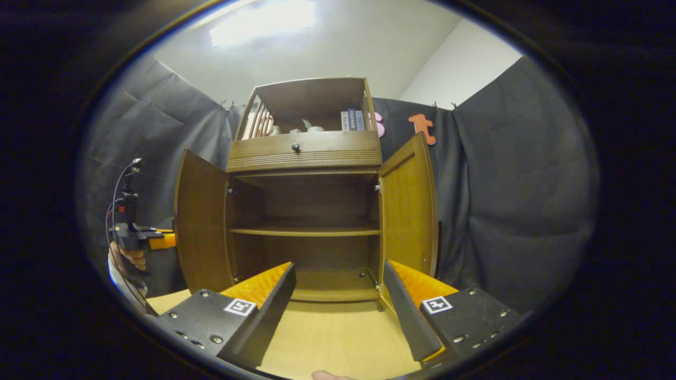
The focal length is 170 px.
Query: If I'm looking through this camera, how far away is point (304, 84)?
A. 697 millimetres
B. 1161 millimetres
C. 251 millimetres
D. 418 millimetres
Result: A
Query: If I'm looking through this camera, how far away is point (393, 227)?
A. 592 millimetres
B. 294 millimetres
C. 417 millimetres
Result: C
Query: If I'm looking through this camera, how far away is point (451, 235)?
A. 2436 millimetres
B. 1187 millimetres
C. 1700 millimetres
D. 828 millimetres
Result: D
Query: If I'm looking through this camera, how far away is point (250, 170)?
A. 525 millimetres
B. 1142 millimetres
Result: A
Query: If I'm looking through this camera, how far away is point (207, 165)?
A. 399 millimetres
B. 242 millimetres
Result: A
Query: If I'm looking through this camera, how far away is point (460, 272)?
A. 4295 millimetres
B. 2452 millimetres
C. 1400 millimetres
D. 800 millimetres
Result: D
Query: Find the depth of point (334, 214).
A. 241 millimetres
B. 845 millimetres
C. 1580 millimetres
D. 452 millimetres
Result: B
Query: Not the pixel distance, the real one: how far is point (304, 84) from point (451, 235)?
A. 1266 millimetres
B. 2441 millimetres
Result: A
